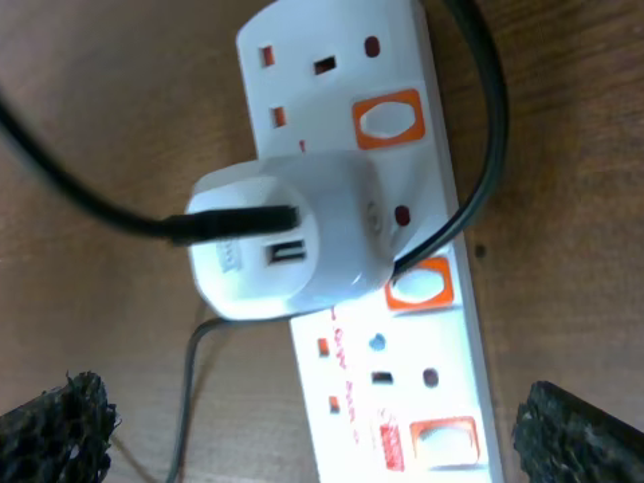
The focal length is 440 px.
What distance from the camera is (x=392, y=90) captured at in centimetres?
14.0

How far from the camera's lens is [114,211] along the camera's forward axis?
8.7 centimetres

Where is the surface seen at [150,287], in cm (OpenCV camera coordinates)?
(-9.8, 2.7, 24.9)

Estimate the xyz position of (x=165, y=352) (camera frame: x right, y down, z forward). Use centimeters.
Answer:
(-9.0, 6.4, 24.9)

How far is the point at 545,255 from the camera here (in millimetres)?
147

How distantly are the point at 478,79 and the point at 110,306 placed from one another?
24.2cm

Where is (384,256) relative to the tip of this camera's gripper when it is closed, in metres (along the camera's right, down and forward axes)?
(0.019, -0.030, 0.030)

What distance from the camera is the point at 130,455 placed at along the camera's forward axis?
0.280m

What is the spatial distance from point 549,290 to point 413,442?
0.228ft

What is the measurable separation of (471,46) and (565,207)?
6.2cm

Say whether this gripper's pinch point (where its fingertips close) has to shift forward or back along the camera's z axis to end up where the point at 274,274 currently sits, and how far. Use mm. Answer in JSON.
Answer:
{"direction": "forward", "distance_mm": 33}

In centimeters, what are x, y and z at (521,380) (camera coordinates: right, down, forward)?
(7.1, 5.0, 15.5)

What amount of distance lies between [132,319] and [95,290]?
3.7 cm

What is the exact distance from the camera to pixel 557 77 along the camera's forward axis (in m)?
0.138

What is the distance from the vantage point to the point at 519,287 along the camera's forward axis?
0.152 m

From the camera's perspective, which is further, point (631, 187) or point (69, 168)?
point (69, 168)

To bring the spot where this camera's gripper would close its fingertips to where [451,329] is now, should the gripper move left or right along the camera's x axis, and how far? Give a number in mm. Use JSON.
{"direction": "right", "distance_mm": 43}

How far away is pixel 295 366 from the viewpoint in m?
0.205

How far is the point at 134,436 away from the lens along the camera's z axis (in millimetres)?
276

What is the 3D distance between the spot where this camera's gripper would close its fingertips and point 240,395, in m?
0.143

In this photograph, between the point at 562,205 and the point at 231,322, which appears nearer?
the point at 562,205

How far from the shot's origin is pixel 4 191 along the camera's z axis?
31.8 cm

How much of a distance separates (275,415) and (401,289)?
0.363ft

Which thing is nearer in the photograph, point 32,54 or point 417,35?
point 417,35

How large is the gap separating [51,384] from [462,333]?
1.028ft

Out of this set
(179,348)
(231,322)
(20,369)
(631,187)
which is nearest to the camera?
(631,187)

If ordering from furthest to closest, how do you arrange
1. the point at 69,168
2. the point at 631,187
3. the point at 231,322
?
the point at 69,168
the point at 231,322
the point at 631,187
